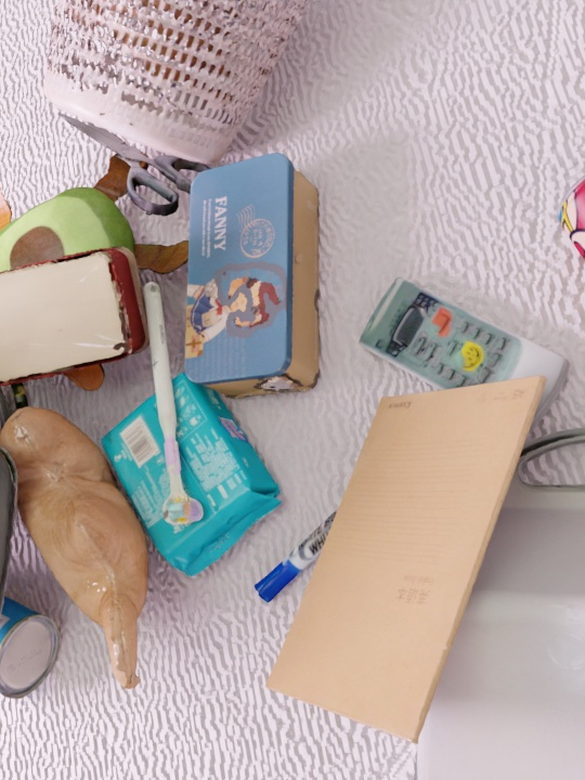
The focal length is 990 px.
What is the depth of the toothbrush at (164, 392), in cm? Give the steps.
Opposite edges: (158, 284), (181, 527)
Real size parallel to the image plane ≈ 17.8 cm
Apparent size = √((181 − 158)² + (527 − 284)²) = 244 px
Depth = focal length × real size / apparent size = 990 × 17.8 / 244 = 72.2 cm
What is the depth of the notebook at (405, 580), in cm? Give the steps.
Opposite edges: (498, 381), (370, 727)
Real size parallel to the image plane ≈ 21.9 cm
Apparent size = √((498 − 370)² + (727 − 381)²) = 369 px
Depth = focal length × real size / apparent size = 990 × 21.9 / 369 = 58.8 cm
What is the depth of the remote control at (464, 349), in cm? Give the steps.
Opposite edges: (374, 309), (556, 397)
Real size parallel to the image plane ≈ 13.3 cm
Apparent size = √((556 − 374)² + (397 − 309)²) = 202 px
Depth = focal length × real size / apparent size = 990 × 13.3 / 202 = 65.2 cm
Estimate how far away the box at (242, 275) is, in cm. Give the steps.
Opposite edges: (255, 157), (253, 395)
Real size parallel to the image plane ≈ 17.7 cm
Apparent size = √((255 − 253)² + (395 − 157)²) = 238 px
Depth = focal length × real size / apparent size = 990 × 17.7 / 238 = 73.6 cm
